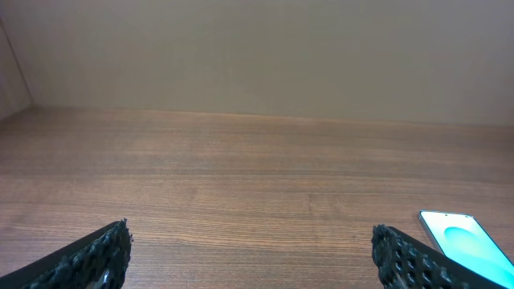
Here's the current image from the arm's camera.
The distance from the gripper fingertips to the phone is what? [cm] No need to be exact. 34 centimetres.
